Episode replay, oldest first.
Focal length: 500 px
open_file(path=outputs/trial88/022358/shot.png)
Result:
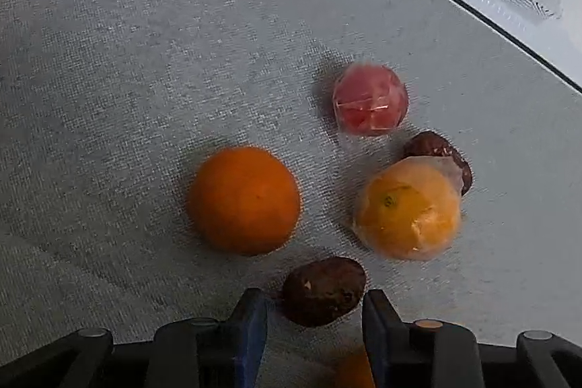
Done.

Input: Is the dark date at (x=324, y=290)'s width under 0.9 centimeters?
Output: No
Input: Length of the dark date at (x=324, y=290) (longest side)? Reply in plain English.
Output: 3.4 centimeters, roughly.
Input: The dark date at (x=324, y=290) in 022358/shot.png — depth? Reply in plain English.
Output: It's 17.3 centimeters away.
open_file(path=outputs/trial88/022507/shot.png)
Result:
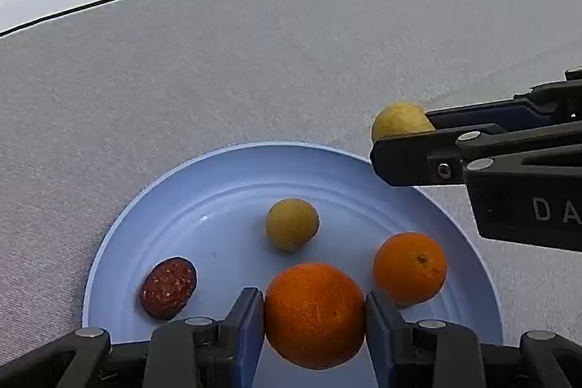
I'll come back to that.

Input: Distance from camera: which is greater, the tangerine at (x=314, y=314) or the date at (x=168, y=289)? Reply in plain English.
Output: Farther: the date
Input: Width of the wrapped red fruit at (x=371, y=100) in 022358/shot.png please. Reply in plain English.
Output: Just about 3.1 centimeters.
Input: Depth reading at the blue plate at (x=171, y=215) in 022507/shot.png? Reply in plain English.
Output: 24.9 centimeters.
